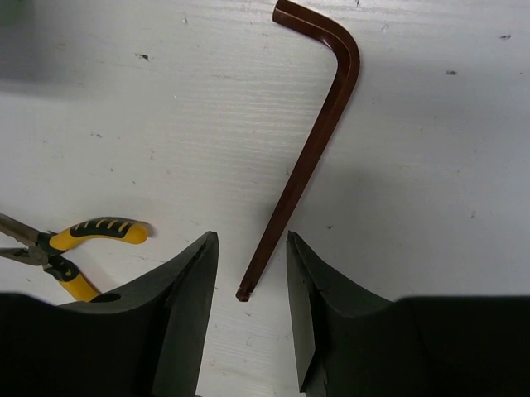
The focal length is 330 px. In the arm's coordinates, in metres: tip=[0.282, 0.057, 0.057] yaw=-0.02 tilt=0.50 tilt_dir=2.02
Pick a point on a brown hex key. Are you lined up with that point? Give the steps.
Brown hex key: at (290, 14)
Where the gripper would land: (274, 197)
Error right in the picture ~ 0.006 m
Error up in the picture ~ 0.094 m
Picture right, in the arm's axes = (cos(yaw), sin(yaw)) = (cos(-0.02), sin(-0.02)) = (1.000, -0.020)
Picture up, in the arm's axes = (-sin(yaw), cos(yaw)) = (0.020, 1.000)
Move = error right * picture right + error up * picture up = 0.006 * (1.000, -0.020) + 0.094 * (0.020, 1.000) = (0.008, 0.094) m
New position = tip + move = (0.282, 0.057) + (0.008, 0.094) = (0.290, 0.151) m
Distance to move = sqrt(0.008**2 + 0.094**2) = 0.094 m
Lined up (within 0.02 m)? 0.094 >= 0.02, so no
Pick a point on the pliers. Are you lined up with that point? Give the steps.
Pliers: at (46, 247)
Where the gripper would land: (274, 197)
Error right in the picture ~ -0.174 m
Error up in the picture ~ -0.057 m
Picture right, in the arm's axes = (cos(yaw), sin(yaw)) = (cos(-0.02), sin(-0.02)) = (1.000, -0.020)
Picture up, in the arm's axes = (-sin(yaw), cos(yaw)) = (0.020, 1.000)
Move = error right * picture right + error up * picture up = -0.174 * (1.000, -0.020) + (-0.057) * (0.020, 1.000) = (-0.175, -0.054) m
New position = tip + move = (0.282, 0.057) + (-0.175, -0.054) = (0.107, 0.003) m
Distance to move = sqrt((-0.175)**2 + (-0.054)**2) = 0.183 m
Lined up (within 0.02 m)? 0.183 >= 0.02, so no
